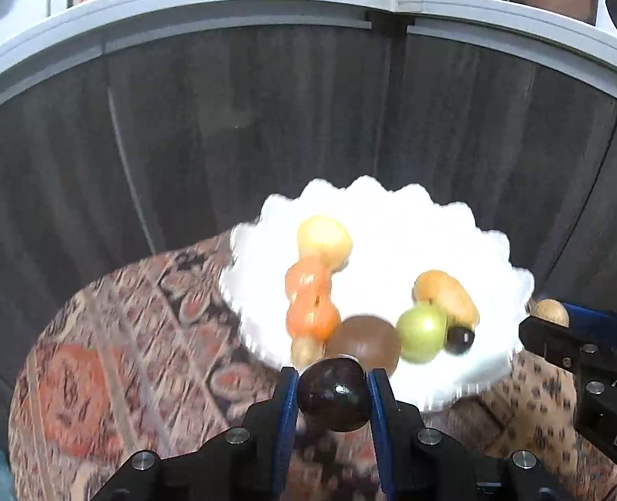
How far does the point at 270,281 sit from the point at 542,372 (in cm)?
28.4

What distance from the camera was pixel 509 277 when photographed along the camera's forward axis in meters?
0.270

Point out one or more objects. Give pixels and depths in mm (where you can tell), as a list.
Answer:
- dark plum [334,400]: 99 mm
- kitchen counter [233,3]
- white bowl [491,266]: 293 mm

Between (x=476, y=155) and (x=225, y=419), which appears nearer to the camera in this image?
(x=225, y=419)

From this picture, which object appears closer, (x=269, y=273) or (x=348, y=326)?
(x=348, y=326)

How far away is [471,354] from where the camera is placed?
24.3 centimetres

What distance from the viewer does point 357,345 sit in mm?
213

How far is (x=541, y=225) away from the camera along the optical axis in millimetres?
354

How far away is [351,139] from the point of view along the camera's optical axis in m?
0.557

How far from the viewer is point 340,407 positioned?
98 mm

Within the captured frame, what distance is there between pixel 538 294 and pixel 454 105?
0.318 m

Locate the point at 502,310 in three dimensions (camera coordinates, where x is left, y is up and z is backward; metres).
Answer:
(-0.184, -0.052, -0.256)

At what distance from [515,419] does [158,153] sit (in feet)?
1.664

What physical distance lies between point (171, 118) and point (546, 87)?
0.478 m

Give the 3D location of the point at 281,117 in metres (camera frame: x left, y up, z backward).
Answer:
(0.044, 0.207, -0.458)

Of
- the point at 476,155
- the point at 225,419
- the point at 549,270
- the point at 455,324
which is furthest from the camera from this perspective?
the point at 476,155

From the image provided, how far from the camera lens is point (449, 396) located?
0.172 meters

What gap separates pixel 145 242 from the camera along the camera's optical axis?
0.439 meters
